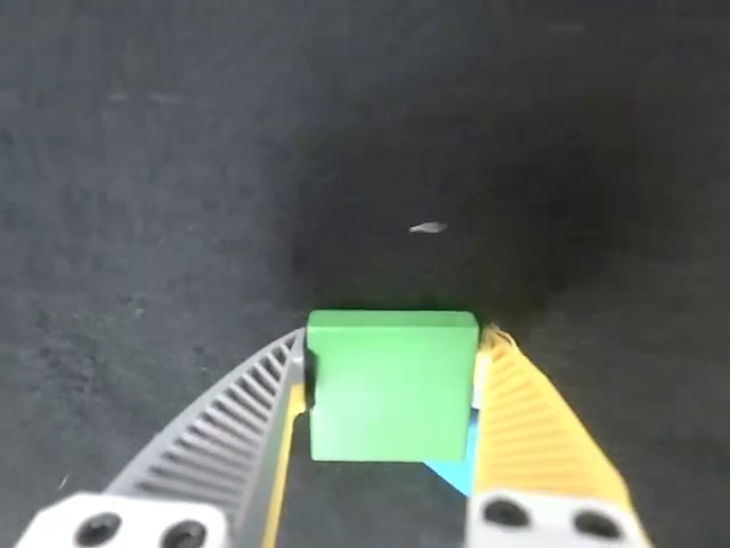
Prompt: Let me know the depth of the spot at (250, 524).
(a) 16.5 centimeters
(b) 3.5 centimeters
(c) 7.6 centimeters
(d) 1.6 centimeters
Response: (c)

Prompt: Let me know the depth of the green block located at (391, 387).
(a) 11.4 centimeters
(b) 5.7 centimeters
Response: (a)

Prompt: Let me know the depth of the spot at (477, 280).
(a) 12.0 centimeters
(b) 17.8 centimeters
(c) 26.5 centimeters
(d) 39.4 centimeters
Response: (a)

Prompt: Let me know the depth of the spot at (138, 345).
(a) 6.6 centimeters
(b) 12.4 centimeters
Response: (b)

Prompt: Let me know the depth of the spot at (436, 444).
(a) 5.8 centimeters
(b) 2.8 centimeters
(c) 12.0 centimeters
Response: (c)

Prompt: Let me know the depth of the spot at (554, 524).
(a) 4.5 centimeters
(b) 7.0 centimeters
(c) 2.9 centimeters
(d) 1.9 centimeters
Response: (b)

